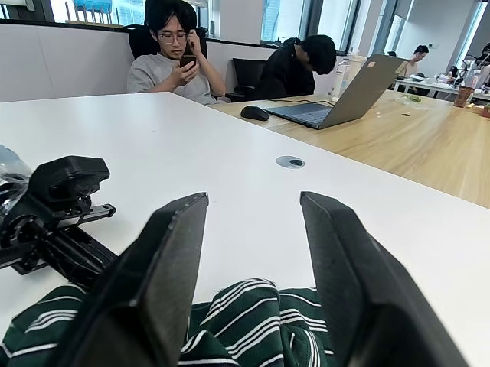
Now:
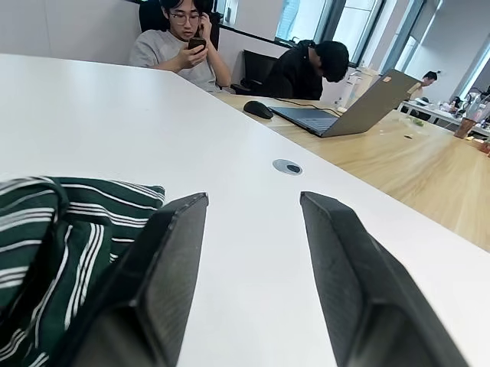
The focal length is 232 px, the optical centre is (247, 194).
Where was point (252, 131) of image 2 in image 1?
[251, 134]
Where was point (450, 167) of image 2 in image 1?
[452, 136]
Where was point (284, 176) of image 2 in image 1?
[287, 170]
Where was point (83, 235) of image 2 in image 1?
moved
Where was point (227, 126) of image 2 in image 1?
[228, 133]
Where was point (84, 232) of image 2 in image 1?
moved
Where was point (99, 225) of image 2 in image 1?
moved
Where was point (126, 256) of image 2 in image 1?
on the gripper
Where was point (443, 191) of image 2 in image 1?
[446, 161]
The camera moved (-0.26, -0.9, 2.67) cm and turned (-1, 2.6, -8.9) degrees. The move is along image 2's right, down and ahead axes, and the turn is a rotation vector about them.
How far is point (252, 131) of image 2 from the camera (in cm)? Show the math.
Same point in image 1: (251, 134)
Lens distortion: small
With the camera's turn undone = (251, 134) rotated by (1, -2.6, 8.9) degrees = (250, 130)
Parallax in x = 250 - 252 = -2 px, too small to triangulate
Depth ~ 52.2 cm
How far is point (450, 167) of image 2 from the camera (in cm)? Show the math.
Same point in image 1: (452, 136)
Lens distortion: small
With the camera's turn undone = (452, 136) rotated by (1, -2.6, 8.9) degrees = (441, 165)
Parallax in x = 441 - 450 = -9 px, too small to triangulate
Depth ~ 65.8 cm
